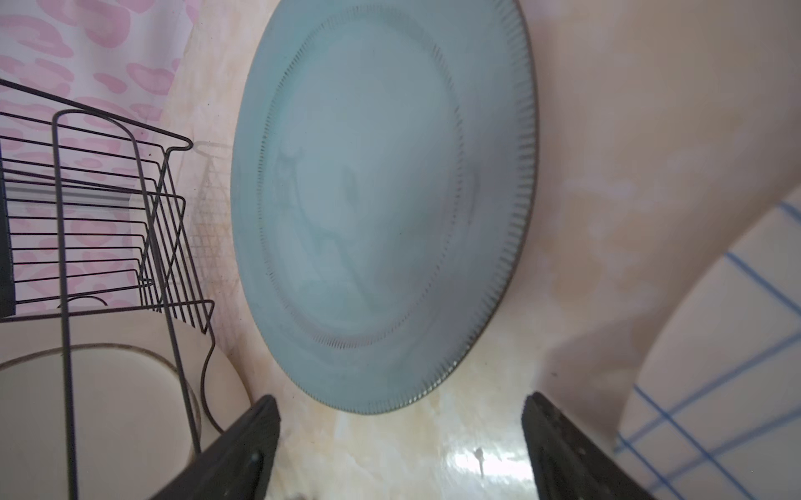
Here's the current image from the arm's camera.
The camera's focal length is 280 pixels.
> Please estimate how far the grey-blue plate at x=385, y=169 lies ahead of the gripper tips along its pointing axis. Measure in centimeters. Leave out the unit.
8
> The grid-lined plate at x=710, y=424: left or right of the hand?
right
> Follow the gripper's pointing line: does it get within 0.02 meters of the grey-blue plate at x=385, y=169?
No.
